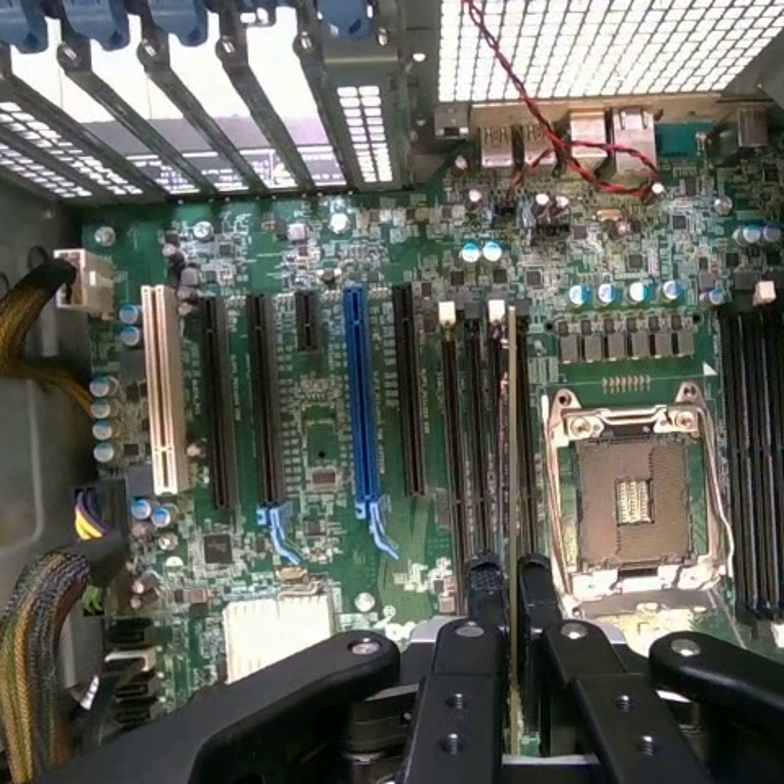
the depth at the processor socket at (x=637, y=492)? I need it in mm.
284 mm
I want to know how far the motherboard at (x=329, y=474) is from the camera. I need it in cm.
27.8 cm
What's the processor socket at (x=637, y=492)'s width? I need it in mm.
74 mm
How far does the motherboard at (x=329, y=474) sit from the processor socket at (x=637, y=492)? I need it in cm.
13.6 cm
